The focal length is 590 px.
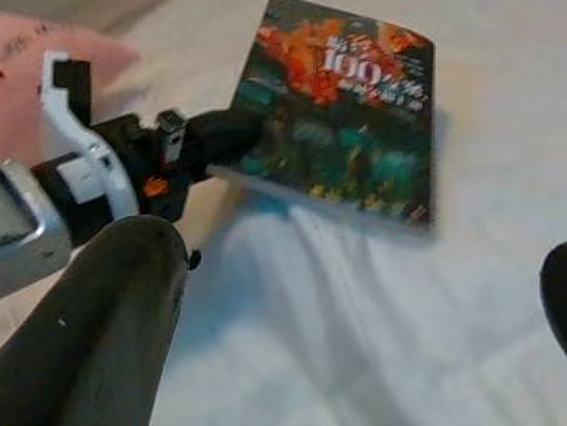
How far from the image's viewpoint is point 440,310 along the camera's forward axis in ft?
1.175

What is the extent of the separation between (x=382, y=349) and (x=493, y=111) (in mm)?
263

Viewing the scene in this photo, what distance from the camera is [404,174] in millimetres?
386

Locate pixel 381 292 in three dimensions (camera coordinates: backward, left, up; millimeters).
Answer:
(-379, -63, -51)

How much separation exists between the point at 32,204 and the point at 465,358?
0.241m

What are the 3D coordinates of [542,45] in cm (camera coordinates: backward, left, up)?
(-57.5, -25.9, 16.7)

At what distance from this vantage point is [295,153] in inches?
14.73

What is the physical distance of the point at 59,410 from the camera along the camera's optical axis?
61 millimetres

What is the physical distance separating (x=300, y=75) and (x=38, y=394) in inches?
14.19

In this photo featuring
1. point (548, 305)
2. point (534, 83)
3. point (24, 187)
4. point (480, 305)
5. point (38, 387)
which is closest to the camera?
point (38, 387)

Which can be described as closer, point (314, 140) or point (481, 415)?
point (481, 415)

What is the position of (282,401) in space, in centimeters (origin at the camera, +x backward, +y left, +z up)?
(-35.3, 0.1, -11.2)

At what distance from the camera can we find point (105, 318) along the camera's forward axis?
7.2 centimetres

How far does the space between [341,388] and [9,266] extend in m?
0.189

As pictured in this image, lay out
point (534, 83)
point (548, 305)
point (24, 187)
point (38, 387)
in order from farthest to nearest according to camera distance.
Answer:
point (534, 83) > point (24, 187) > point (548, 305) > point (38, 387)

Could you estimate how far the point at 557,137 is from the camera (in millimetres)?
457

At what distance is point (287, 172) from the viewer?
14.50 inches

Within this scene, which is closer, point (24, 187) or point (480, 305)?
point (24, 187)

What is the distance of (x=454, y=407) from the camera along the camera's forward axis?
31.4 cm

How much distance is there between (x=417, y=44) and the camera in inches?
17.19

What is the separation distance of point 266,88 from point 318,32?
6.9 cm

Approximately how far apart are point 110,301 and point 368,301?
31.5 centimetres
